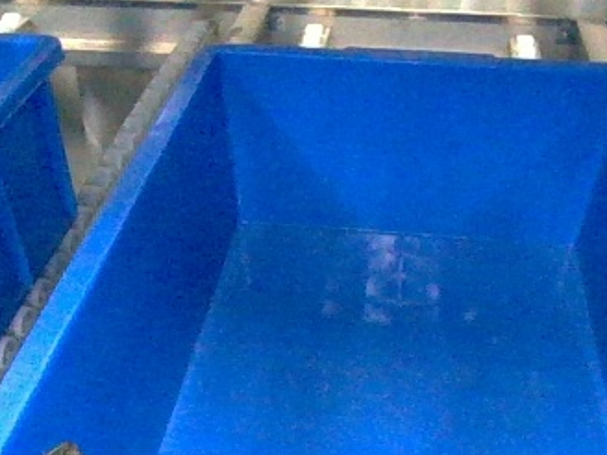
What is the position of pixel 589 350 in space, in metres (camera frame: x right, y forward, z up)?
(0.228, 0.576, -0.098)

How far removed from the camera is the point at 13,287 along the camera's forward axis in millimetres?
588

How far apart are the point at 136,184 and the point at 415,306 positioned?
268mm

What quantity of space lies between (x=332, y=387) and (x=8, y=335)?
9.11 inches

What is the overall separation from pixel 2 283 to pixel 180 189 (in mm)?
156

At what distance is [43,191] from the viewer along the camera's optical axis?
2.061 feet

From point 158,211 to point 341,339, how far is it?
17.9 cm

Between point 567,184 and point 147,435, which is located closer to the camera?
point 147,435

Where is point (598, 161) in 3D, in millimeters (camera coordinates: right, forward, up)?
(259, 651, 57)

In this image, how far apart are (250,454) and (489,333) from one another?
225mm

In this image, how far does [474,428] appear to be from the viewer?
516 mm

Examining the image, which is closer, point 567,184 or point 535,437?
point 535,437

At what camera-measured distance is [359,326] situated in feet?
2.00

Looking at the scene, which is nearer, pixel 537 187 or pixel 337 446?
pixel 337 446

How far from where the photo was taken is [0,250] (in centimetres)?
56.5

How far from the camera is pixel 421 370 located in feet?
1.85

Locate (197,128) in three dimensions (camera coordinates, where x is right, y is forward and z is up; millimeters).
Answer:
(-84, 600, 77)

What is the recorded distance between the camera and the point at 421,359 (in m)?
0.58

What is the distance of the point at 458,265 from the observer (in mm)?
673

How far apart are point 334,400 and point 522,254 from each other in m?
0.25

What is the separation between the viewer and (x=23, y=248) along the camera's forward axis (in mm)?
588
